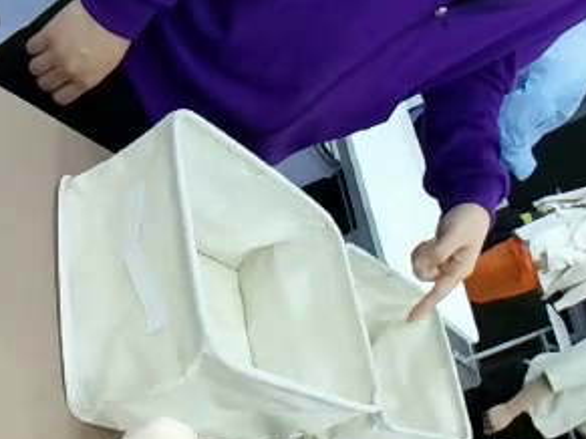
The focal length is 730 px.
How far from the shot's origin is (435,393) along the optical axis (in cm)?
96.8

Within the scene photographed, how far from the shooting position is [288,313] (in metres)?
0.76

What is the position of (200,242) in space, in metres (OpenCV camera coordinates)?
(-0.092, 0.023, 0.720)

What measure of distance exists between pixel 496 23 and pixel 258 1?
0.23m

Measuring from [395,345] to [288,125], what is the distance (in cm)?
40.5

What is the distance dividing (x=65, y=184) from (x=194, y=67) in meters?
0.20

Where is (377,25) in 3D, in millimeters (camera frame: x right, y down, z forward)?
(78, -177, 646)

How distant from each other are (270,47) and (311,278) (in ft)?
0.80

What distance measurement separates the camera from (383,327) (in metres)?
1.03

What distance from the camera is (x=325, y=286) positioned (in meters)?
0.75

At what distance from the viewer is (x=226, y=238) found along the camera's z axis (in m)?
0.73

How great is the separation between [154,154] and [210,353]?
7.07 inches

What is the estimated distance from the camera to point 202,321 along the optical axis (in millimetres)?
469

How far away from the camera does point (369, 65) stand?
0.70 m

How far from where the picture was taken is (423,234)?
177.0 centimetres

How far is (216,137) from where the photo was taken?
1.988ft

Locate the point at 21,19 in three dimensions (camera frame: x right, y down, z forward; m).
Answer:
(-0.787, -0.602, 1.995)
